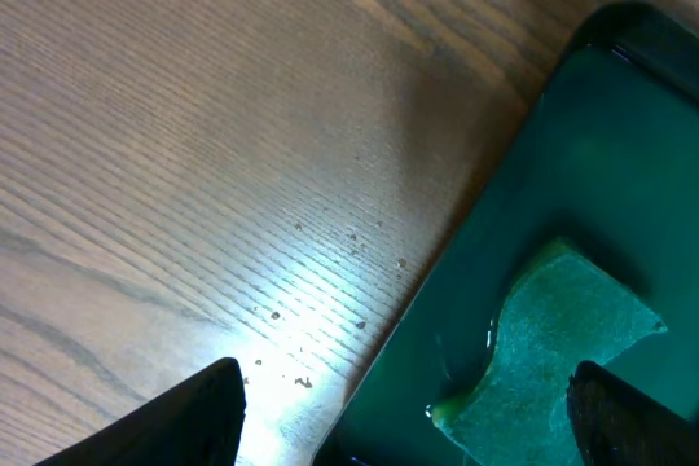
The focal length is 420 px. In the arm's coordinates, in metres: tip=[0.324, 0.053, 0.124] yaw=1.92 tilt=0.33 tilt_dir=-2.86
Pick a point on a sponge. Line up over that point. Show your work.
Sponge: at (559, 338)
Going straight down, the gripper lands at: (399, 265)
Offset right in the picture ≈ 0.078 m
Offset up in the picture ≈ -0.031 m
Picture right, in the arm's axes = (cos(yaw), sin(yaw)) = (cos(1.92), sin(1.92)) = (-0.342, 0.940)
Picture up, in the arm's axes = (-sin(yaw), cos(yaw)) = (-0.940, -0.342)
Move = offset right · picture right + offset up · picture up = 0.078 · (-0.342, 0.940) + (-0.031) · (-0.940, -0.342) = (0.002, 0.084) m
Target = tip + move = (0.324, 0.053) + (0.002, 0.084) = (0.326, 0.137) m
Length of the move = √(0.002² + 0.084²) = 0.084 m
Lined up already (within 0.02 m)? 0.084 ≥ 0.02, so no
